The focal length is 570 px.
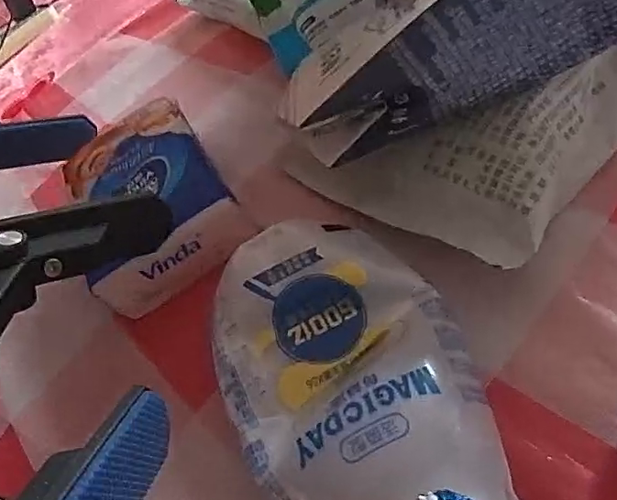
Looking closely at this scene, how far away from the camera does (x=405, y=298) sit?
0.131m

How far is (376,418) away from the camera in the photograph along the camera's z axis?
10.7 centimetres

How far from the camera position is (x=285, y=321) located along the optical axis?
5.34 inches

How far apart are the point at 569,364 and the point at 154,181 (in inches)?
5.35

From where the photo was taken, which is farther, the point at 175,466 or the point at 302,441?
the point at 175,466

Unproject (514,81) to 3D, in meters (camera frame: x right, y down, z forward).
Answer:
(0.052, -0.044, 0.134)

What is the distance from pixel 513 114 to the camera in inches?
5.45

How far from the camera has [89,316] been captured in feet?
0.626

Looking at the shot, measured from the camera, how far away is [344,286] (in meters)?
0.136

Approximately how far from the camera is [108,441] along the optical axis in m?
0.096

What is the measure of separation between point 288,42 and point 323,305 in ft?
0.427

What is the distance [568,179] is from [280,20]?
0.452ft

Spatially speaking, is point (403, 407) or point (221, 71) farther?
point (221, 71)

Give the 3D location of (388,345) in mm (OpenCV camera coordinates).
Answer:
(17, 21, 121)

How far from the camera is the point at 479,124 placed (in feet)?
0.473

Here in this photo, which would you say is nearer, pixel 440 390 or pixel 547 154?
pixel 440 390

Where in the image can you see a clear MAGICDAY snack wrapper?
(358,396)

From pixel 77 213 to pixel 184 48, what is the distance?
0.183m
